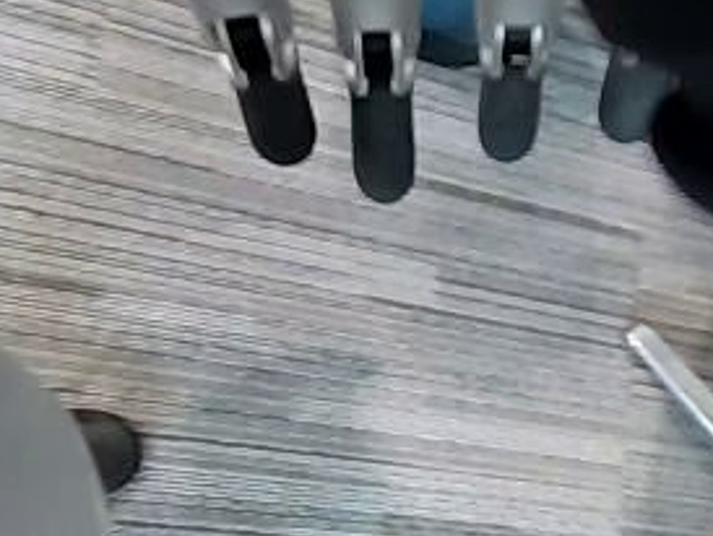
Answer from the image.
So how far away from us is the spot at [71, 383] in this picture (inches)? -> 21.7in
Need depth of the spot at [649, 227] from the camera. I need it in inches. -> 27.5in
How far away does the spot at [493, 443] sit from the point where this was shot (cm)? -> 62.1cm
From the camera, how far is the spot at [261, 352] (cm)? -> 58.7cm
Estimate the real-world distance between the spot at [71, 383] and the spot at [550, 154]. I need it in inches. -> 16.8in
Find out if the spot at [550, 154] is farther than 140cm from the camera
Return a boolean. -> false
